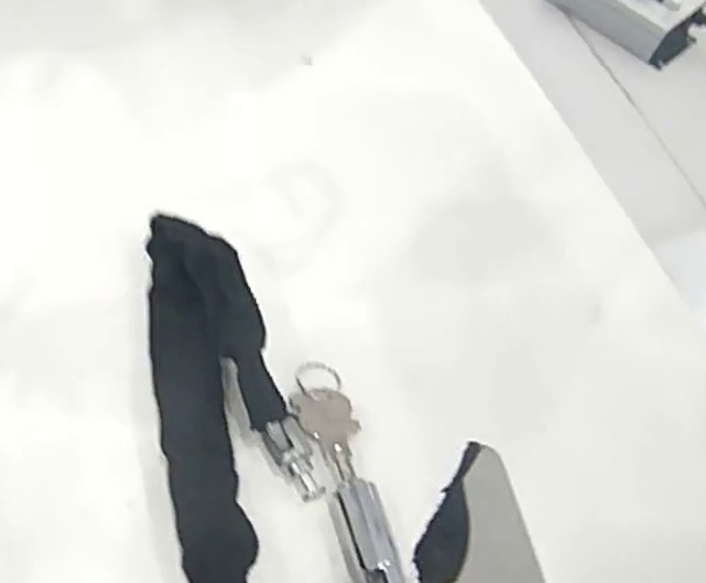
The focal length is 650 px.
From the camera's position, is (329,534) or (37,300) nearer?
(329,534)

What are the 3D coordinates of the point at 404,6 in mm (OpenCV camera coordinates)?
(28, -174, 463)

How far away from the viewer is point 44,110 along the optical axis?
0.375 m

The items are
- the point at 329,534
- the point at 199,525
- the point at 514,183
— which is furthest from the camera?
the point at 514,183

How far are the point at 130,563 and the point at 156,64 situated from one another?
301mm

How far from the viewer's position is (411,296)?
341mm

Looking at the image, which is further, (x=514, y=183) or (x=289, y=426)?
(x=514, y=183)

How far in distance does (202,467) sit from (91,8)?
0.328 m

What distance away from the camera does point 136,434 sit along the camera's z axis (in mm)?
273

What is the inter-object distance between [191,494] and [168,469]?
1.8cm

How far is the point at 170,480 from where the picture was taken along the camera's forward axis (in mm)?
258

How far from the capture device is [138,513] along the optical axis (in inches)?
9.99

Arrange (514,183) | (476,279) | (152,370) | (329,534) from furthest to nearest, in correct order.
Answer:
(514,183) > (476,279) > (152,370) > (329,534)

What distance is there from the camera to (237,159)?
37.4 cm

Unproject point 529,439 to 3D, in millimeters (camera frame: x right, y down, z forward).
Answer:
(76, 65, 308)

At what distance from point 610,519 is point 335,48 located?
0.302m

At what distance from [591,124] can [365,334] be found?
1.167 metres

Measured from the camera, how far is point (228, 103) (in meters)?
0.397

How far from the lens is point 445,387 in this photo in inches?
12.41

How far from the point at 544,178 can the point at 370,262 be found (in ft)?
0.356

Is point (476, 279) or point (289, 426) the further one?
point (476, 279)

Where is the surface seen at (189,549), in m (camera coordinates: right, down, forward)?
(-0.061, 0.101, 0.241)

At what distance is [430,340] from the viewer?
1.075ft
